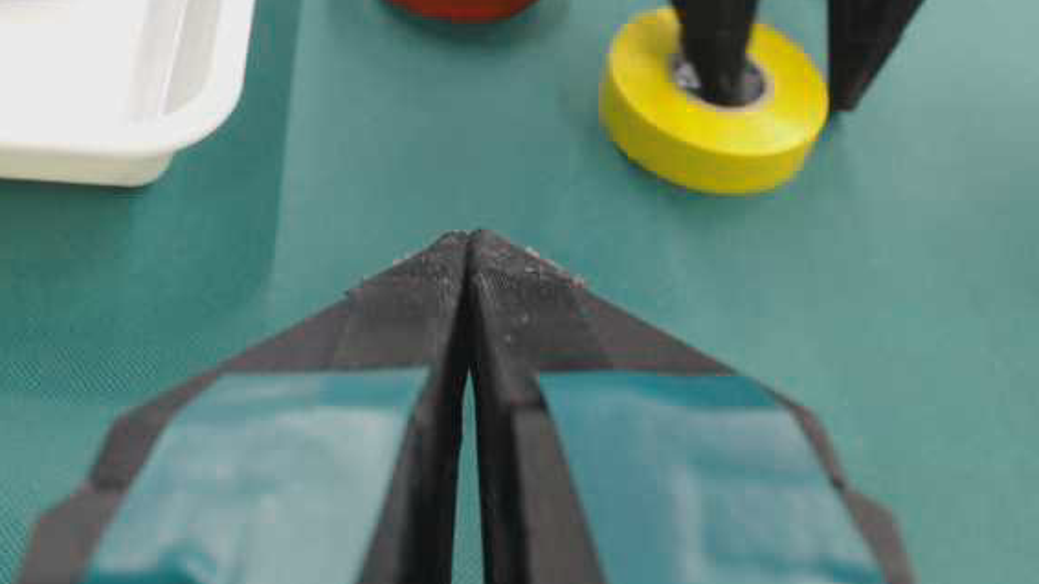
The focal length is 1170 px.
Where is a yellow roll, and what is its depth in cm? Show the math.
Position in the image: (672, 127)
Edge pixels: (601, 86), (825, 124)
Apparent size = √((825 - 601)² + (124 - 86)²) = 227 px
Physical size ≈ 7.5 cm
Depth = focal length · physical size / apparent size = 1170 · 7.5 / 227 = 38.7 cm
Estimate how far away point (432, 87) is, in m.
0.404
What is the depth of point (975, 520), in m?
0.311
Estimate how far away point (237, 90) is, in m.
0.337
